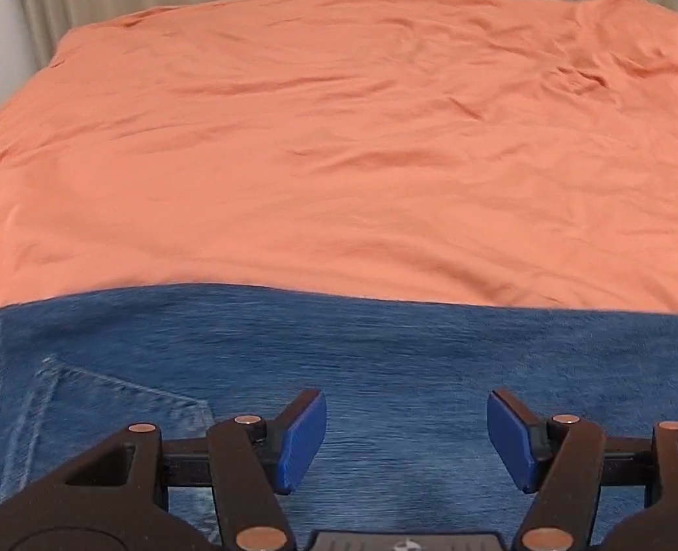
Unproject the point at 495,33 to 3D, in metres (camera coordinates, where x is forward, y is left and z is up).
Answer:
(0.713, -0.250, 0.409)

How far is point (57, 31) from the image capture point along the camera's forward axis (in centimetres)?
120.6

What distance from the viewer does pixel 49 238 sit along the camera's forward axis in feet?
1.181

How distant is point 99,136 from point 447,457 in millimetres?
478

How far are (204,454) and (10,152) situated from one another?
570 mm

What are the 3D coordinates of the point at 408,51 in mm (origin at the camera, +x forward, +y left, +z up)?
(647, -93, 324)

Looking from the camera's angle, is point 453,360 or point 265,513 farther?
point 453,360

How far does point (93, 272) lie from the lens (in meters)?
0.336

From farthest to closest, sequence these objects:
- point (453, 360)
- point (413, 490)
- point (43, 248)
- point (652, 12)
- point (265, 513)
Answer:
1. point (652, 12)
2. point (43, 248)
3. point (453, 360)
4. point (413, 490)
5. point (265, 513)

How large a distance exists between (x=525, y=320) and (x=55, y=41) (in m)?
1.595

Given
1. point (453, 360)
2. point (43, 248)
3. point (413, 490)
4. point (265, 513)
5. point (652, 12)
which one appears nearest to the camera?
point (265, 513)

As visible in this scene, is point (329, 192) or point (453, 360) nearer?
point (453, 360)

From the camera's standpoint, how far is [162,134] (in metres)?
0.477

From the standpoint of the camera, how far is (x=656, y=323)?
292mm

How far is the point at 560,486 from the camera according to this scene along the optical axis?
0.070 metres

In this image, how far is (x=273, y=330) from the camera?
29.2 centimetres

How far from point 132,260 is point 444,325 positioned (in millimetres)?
232

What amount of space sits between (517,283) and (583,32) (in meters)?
0.662

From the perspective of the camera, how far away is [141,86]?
593 millimetres

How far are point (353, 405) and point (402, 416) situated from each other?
2.9cm

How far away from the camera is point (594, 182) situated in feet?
1.441

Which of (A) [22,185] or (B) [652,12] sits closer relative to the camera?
(A) [22,185]

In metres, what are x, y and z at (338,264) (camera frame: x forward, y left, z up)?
(0.354, 0.001, 0.008)
